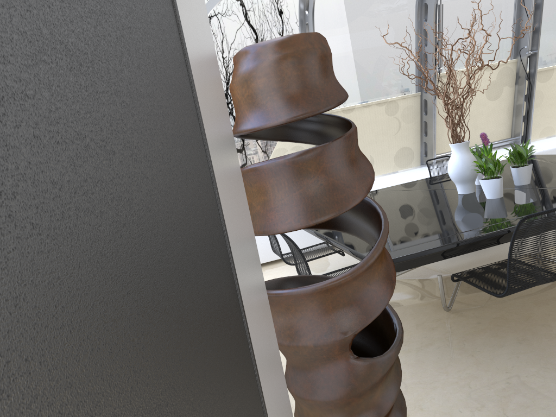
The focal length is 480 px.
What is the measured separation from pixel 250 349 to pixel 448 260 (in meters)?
2.87

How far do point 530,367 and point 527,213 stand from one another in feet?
3.07

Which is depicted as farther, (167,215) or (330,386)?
(330,386)

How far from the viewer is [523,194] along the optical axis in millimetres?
3604

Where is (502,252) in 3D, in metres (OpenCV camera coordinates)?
(1.58, 0.31, 3.38)

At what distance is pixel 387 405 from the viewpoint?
1550 mm

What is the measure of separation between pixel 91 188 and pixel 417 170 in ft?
21.8

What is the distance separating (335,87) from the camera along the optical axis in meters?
1.47

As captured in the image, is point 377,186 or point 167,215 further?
point 377,186

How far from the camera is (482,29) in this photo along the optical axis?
3397 millimetres

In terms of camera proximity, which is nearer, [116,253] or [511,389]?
[116,253]

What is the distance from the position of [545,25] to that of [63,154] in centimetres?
781

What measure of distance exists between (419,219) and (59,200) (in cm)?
346

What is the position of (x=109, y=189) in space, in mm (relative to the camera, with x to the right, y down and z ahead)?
(-90, -10, 257)

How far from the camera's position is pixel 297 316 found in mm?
1482

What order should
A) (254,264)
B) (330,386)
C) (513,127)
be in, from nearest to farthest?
(254,264)
(330,386)
(513,127)

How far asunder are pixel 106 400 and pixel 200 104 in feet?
1.71

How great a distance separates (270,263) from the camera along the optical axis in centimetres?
607

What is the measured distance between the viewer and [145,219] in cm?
30

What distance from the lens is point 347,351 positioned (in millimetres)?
1472

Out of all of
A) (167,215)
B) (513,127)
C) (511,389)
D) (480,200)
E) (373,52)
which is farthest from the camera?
(513,127)

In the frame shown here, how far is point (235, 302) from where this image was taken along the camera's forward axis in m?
0.54

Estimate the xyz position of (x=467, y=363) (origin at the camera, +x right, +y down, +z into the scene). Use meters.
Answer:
(1.13, 0.93, 2.88)
